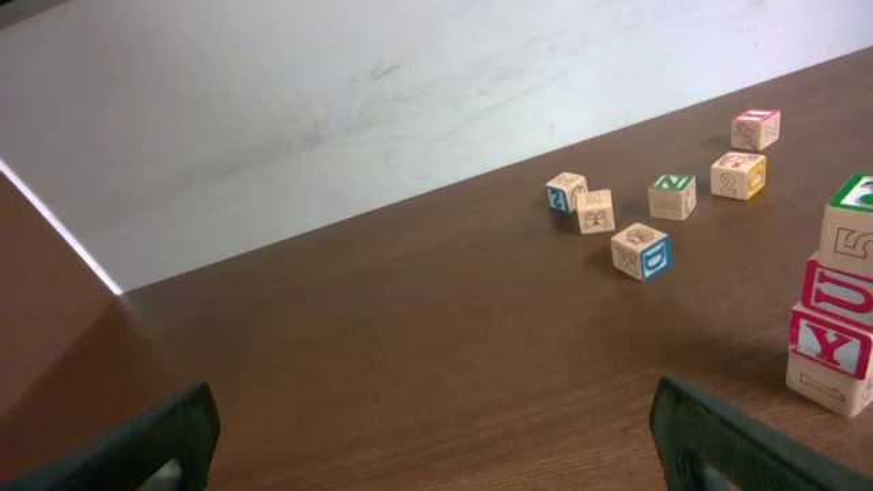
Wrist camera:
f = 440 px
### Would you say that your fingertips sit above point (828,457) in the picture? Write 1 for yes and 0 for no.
1.

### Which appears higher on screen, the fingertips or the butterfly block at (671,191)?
The butterfly block at (671,191).

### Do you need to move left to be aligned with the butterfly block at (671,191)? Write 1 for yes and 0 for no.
0

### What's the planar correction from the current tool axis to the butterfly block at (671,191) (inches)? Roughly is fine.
8in to the right; 2in down.

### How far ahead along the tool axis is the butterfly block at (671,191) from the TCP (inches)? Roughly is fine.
12in.

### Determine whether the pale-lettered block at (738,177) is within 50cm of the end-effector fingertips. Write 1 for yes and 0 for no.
1

